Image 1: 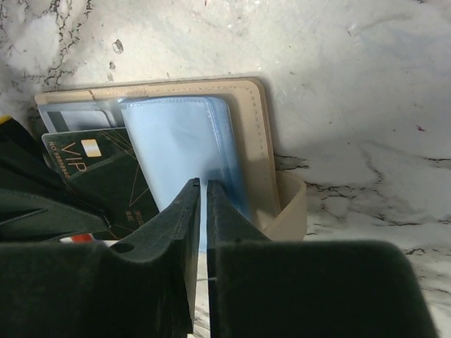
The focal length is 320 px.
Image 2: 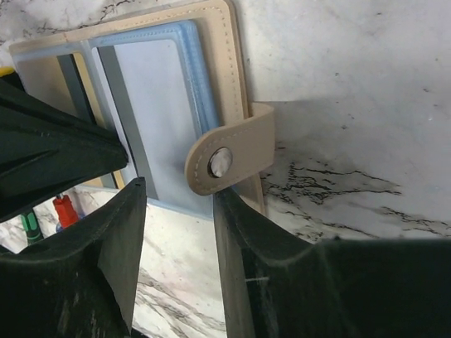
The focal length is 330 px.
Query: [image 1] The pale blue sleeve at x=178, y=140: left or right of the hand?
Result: left
